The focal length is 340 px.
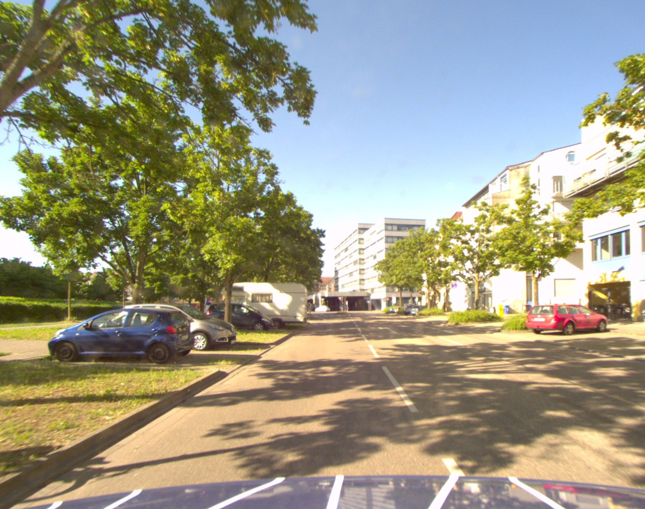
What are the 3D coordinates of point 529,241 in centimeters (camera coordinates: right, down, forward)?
(1153, -68, 1846)

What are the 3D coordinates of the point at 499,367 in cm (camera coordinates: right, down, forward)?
(461, 293, 819)

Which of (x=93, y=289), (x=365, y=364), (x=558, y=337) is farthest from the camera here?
(x=93, y=289)

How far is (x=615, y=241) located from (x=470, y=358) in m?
21.8

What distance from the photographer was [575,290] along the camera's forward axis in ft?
117

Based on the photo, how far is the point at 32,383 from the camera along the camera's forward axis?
660cm

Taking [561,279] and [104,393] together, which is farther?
[561,279]

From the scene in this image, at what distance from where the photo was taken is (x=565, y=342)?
12.9 meters

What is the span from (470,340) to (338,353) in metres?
7.23

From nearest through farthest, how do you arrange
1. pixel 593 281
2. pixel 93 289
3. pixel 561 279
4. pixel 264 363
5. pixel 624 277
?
1. pixel 264 363
2. pixel 624 277
3. pixel 593 281
4. pixel 561 279
5. pixel 93 289

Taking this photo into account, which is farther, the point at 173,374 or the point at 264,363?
the point at 264,363

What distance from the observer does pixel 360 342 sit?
46.9 feet

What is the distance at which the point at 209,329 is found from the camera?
37.1 feet

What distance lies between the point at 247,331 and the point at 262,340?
12.2ft

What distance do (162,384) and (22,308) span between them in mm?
26235

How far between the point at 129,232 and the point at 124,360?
1179cm

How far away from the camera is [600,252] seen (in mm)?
22623

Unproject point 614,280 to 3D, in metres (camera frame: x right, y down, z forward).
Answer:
(18.92, 1.67, 20.88)

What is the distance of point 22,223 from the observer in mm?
17045

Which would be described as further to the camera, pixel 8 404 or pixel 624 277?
pixel 624 277

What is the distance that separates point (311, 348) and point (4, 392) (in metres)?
8.61

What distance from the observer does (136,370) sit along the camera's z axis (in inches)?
320

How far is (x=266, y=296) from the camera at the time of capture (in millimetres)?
21723
